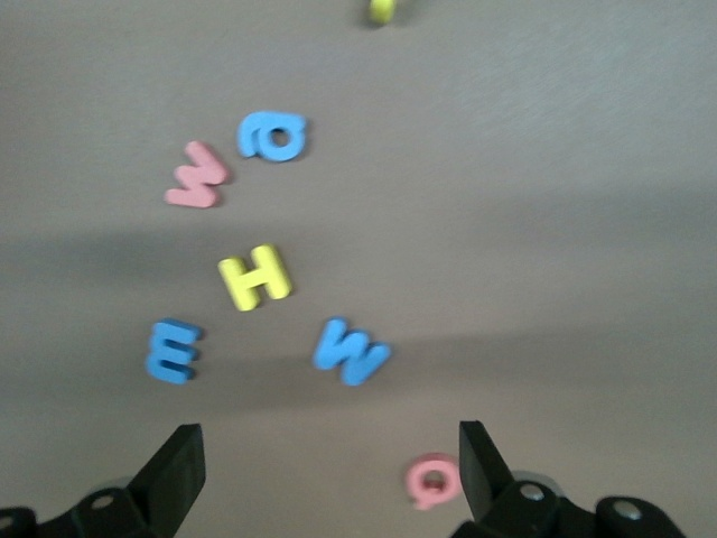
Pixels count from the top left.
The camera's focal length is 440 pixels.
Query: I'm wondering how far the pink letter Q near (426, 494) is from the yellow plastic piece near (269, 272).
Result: Estimated: 17.0 cm.
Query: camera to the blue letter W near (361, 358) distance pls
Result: 25.0 cm from the camera.
